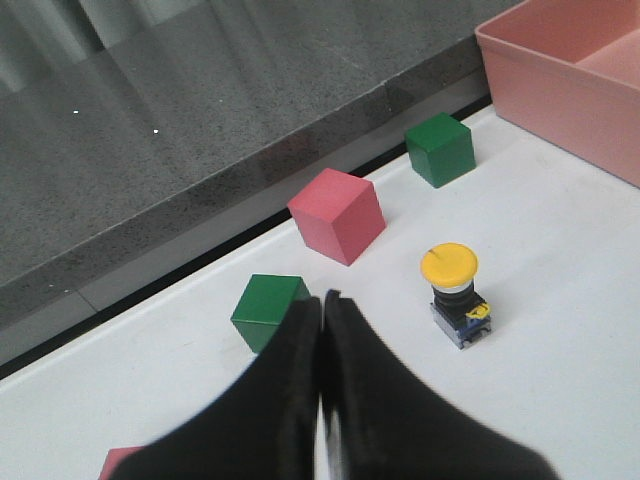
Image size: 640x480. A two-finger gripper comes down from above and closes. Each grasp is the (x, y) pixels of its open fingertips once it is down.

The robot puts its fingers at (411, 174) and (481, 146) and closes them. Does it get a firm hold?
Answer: Yes

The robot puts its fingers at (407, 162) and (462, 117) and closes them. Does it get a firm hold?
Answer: No

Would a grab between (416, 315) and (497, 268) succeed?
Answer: Yes

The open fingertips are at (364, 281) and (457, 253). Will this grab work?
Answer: No

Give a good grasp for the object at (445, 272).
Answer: [[414, 298], [498, 283]]

